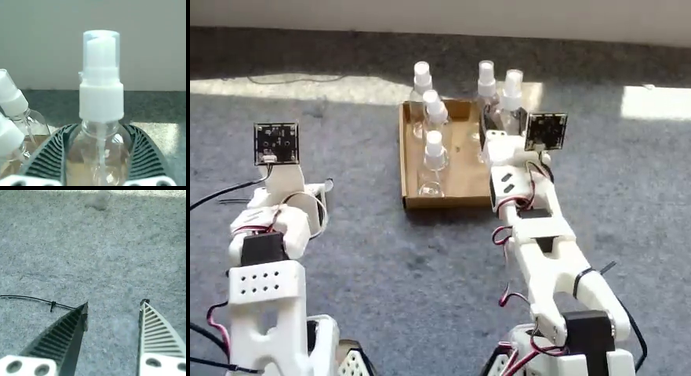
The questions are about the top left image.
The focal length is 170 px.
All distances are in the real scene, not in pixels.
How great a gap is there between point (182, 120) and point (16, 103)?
0.255m

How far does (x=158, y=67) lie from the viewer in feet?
1.109

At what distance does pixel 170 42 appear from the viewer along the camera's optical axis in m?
0.307

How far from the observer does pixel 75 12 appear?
314 mm

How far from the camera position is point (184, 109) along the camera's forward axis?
0.306 metres

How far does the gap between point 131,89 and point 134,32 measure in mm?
121

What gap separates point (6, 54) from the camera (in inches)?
15.48

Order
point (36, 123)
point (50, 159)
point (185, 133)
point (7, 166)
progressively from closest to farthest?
point (50, 159) < point (7, 166) < point (36, 123) < point (185, 133)

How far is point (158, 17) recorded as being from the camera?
289mm

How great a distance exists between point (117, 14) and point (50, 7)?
12.0 cm

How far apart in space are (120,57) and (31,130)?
224 mm

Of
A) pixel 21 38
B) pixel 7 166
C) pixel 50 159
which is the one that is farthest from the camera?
pixel 21 38

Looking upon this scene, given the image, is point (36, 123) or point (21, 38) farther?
point (21, 38)

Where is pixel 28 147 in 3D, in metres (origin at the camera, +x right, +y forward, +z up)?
(-0.057, 0.159, -0.048)

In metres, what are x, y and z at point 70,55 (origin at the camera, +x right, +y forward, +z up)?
(-0.045, 0.363, 0.077)

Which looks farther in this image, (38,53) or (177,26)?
(38,53)

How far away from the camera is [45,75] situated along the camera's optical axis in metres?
0.403

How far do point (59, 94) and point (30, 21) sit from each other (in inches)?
6.10

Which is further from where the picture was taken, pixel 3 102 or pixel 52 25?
pixel 52 25

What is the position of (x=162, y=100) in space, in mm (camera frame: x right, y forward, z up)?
(139, 339, -14)

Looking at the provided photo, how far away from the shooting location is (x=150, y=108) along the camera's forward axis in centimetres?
32.4

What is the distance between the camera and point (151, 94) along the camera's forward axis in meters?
0.357

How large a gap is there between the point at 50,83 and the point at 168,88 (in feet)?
0.857
